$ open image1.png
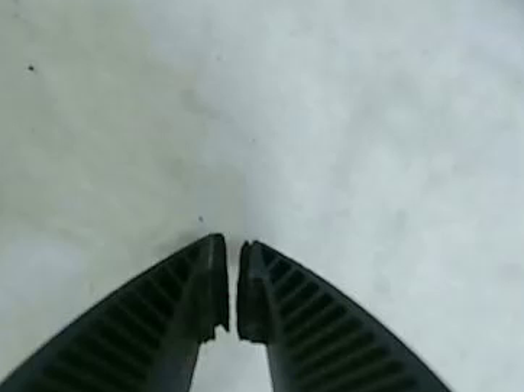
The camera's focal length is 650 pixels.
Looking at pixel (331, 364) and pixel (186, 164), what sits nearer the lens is pixel (331, 364).
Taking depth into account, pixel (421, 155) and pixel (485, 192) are 1.4 cm apart.
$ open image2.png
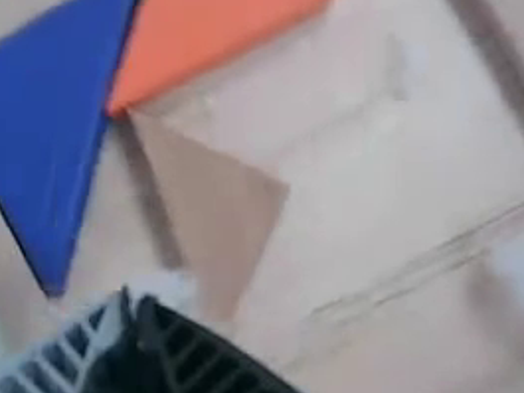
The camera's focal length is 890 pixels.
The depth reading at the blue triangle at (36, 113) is 17.3 cm.
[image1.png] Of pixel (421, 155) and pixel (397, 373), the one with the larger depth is pixel (421, 155).
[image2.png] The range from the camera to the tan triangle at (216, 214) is 17.6 cm.
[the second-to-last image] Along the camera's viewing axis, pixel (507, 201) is 11.4 cm out.
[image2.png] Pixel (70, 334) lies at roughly 11.7 cm from the camera.
